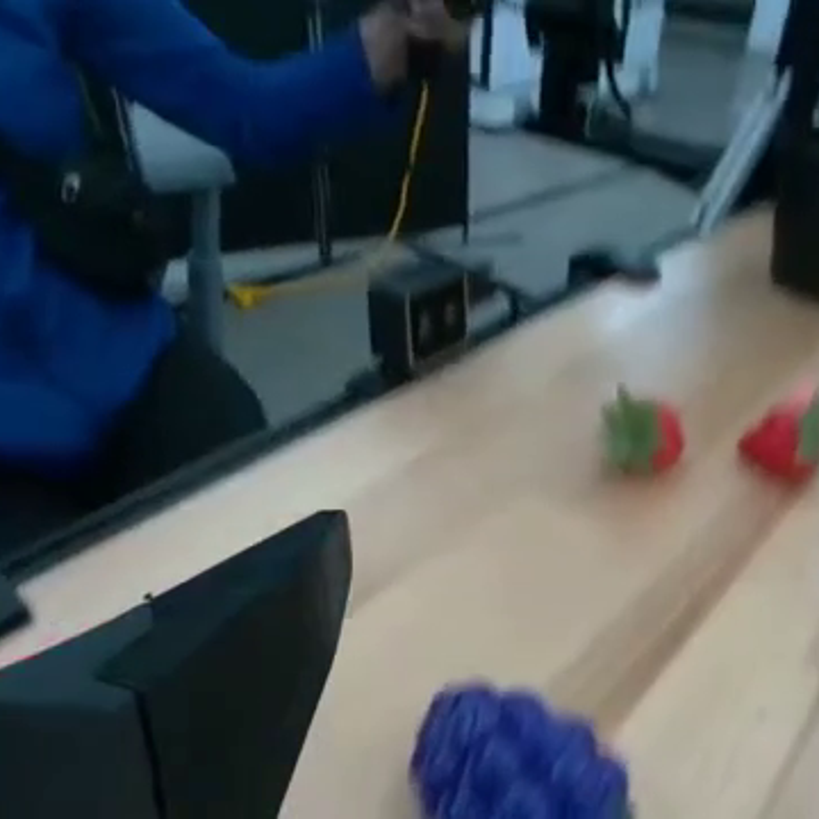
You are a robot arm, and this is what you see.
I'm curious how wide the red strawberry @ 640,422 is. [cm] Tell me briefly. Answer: That'd be about 3 cm.
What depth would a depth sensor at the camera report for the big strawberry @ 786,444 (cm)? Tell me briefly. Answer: That's 32 cm.
